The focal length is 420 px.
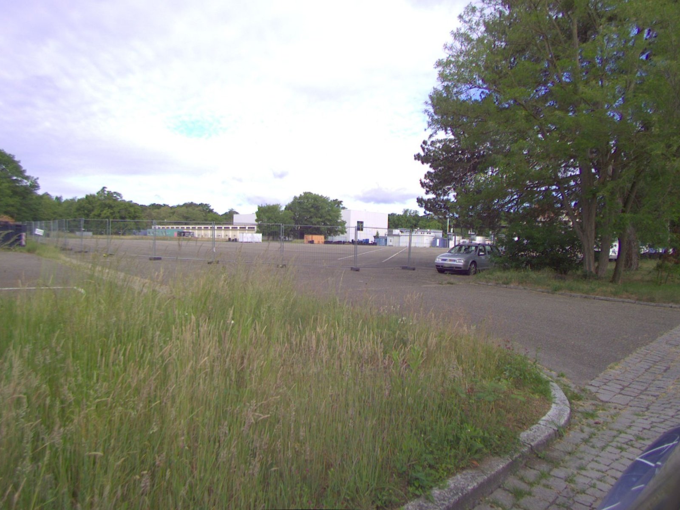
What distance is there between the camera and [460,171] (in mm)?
23206

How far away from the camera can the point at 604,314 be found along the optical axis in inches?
383

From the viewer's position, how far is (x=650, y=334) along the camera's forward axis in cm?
787

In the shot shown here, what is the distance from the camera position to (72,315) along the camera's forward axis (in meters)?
3.62

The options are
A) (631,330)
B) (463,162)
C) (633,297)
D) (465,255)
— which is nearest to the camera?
(631,330)

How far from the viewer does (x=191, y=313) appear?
501cm

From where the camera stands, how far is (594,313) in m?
9.78

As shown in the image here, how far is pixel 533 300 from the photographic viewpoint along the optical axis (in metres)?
11.4

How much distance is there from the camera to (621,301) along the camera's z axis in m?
12.5

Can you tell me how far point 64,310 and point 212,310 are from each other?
1.89 meters

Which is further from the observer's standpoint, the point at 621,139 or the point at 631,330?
the point at 621,139

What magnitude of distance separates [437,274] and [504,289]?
465 centimetres

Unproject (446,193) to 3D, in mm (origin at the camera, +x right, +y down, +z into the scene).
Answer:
(5970, -3347, 24275)

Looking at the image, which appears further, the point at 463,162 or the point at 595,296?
the point at 463,162

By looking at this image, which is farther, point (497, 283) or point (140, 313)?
point (497, 283)

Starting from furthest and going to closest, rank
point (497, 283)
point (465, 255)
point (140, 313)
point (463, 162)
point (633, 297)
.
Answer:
point (463, 162) → point (465, 255) → point (497, 283) → point (633, 297) → point (140, 313)

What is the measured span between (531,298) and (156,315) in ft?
32.9

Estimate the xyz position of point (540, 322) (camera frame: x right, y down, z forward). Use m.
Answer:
(3.80, 1.24, 8.33)

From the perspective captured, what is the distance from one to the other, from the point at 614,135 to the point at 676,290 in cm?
483

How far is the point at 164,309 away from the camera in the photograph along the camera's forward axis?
4.65 meters

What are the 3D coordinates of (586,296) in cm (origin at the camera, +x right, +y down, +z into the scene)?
(750, 121, 1345)

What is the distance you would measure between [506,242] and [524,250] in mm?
1548

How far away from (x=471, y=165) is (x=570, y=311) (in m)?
16.9
